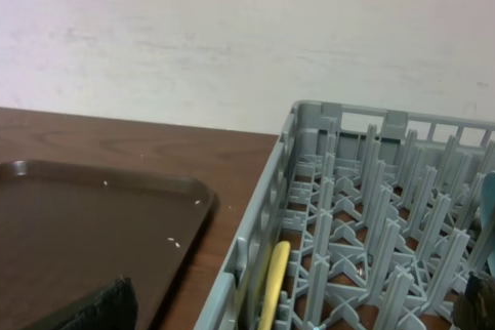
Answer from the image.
The gripper needs to line up with the brown tray at (76, 225); what side-to-side move does that take? Tell me briefly.
Answer: Best guess: 23.6 centimeters to the left.
What's the range from the camera to the brown tray at (76, 225)? Tell me briefly.
Answer: The brown tray at (76, 225) sits about 35.7 centimeters away.
